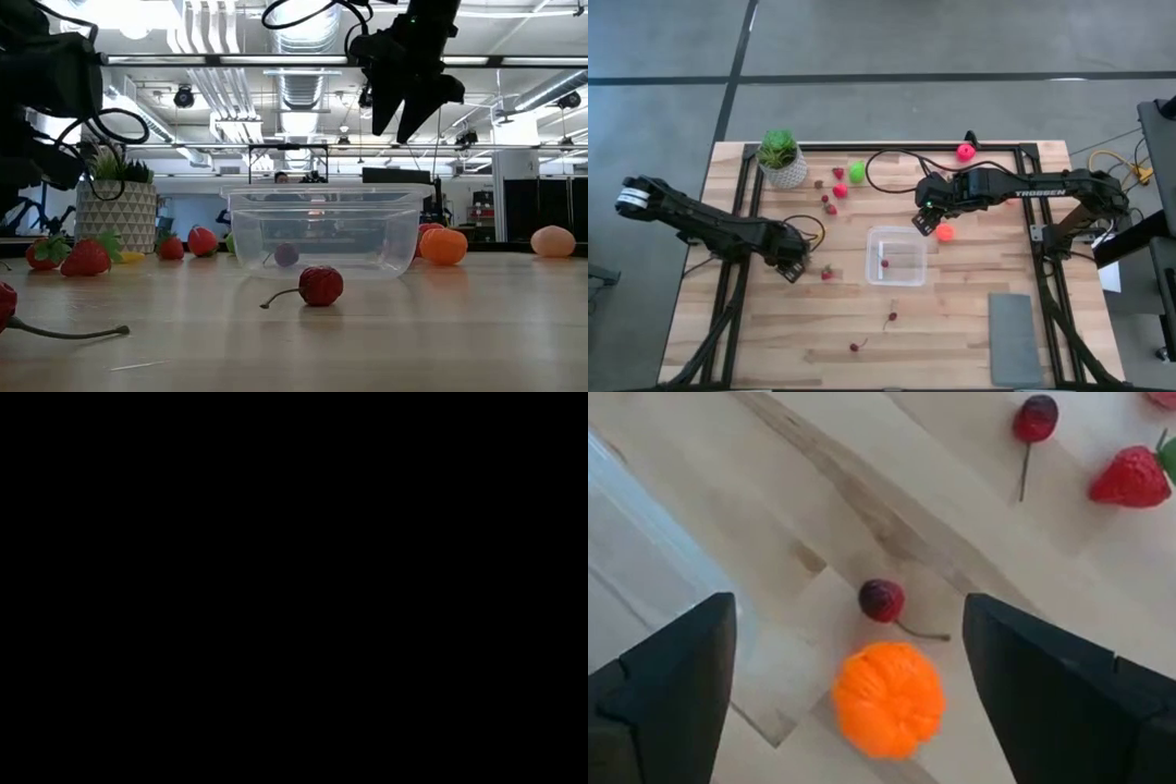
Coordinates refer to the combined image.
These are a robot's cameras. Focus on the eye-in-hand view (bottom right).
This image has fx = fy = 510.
How far left or right of the fingertips is the orange ball at (889, 699)? Answer in cm. Round it.
Answer:
Right: 2cm
Which side of the fingers is the dark cherry at (881, 601) on, and how far over? Answer in cm. Round it.
Answer:
Right: 2cm
how about the orange ball at (889, 699), up or down from the gripper's centerline in the gripper cam?
Answer:
Down
gripper pushed 20cm where it points... still short of the orange ball at (889, 699)?
Answer:
No
Estimate how much forward motion is left before the fingertips draw level with the dark cherry at (881, 601). Answer in cm. Round it.
Answer:
About 12cm
